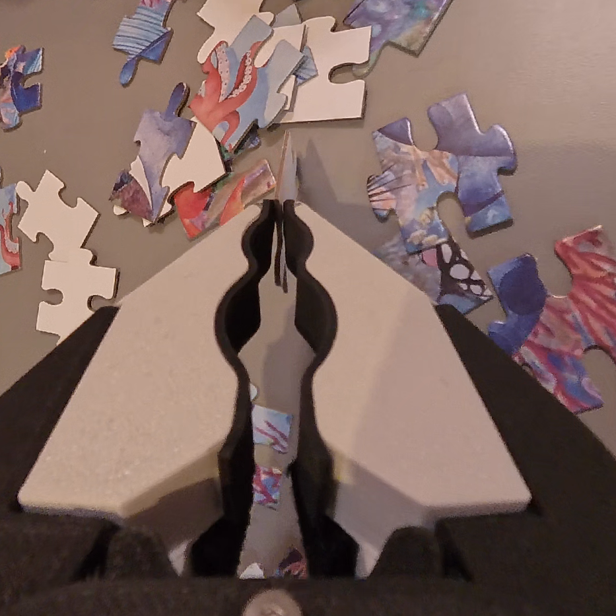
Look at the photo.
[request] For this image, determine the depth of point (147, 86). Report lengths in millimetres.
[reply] 235 millimetres.
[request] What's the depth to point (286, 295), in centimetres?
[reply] 20.0 centimetres.
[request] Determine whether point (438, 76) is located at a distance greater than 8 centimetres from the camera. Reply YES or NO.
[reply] YES.
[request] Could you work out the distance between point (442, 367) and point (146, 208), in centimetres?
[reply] 17.6 centimetres.
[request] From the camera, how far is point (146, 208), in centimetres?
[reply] 22.6 centimetres.
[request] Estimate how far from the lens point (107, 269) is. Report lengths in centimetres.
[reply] 23.6 centimetres.
